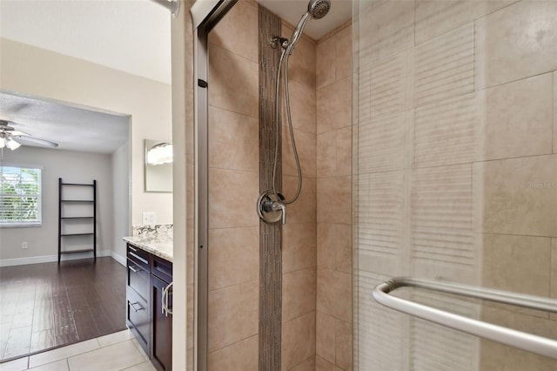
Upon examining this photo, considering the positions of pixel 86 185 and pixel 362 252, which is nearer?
pixel 362 252

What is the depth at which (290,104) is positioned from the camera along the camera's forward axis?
1642 mm

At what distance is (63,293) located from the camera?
3.52m

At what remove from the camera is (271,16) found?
1.56 meters

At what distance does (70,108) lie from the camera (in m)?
3.23

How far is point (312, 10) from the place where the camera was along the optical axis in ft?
3.98

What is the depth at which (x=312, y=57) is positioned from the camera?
1792 mm

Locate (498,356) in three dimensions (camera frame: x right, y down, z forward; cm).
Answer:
(54, 42, 65)

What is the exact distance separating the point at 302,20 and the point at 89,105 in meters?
2.23

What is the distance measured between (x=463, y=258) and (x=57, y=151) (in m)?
7.36

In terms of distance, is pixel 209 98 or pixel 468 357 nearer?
pixel 468 357

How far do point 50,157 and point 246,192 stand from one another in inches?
251

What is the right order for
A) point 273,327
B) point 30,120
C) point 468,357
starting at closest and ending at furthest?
point 468,357 < point 273,327 < point 30,120

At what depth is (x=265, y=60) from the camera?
1.52 m

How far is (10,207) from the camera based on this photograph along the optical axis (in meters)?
5.21

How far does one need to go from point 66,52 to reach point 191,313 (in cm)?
254

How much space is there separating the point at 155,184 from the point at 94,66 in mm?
1244

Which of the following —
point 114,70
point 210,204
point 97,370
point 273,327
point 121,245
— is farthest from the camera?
point 121,245

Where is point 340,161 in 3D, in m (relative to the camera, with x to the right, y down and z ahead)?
(0.39, -0.15, 1.64)

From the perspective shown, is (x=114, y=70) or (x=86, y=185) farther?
(x=86, y=185)

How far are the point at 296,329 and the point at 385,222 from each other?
114cm

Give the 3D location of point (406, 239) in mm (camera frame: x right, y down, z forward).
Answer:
(393, 165, 810)

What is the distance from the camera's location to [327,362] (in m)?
1.68
